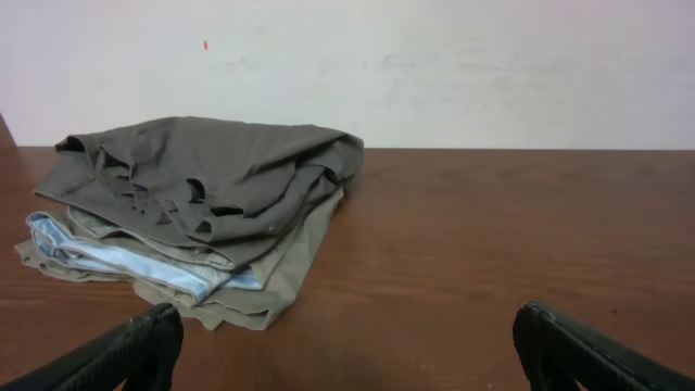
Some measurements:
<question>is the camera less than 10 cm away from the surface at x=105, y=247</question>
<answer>No</answer>
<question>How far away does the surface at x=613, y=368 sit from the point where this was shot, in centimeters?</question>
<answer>6.2 cm</answer>
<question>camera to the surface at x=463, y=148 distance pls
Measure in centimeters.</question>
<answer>63.5 cm</answer>
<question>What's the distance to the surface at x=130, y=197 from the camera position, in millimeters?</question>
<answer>347 mm</answer>
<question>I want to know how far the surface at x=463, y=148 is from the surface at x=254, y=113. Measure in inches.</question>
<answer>14.5 in</answer>
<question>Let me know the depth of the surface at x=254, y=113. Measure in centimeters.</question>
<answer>58.6 cm</answer>
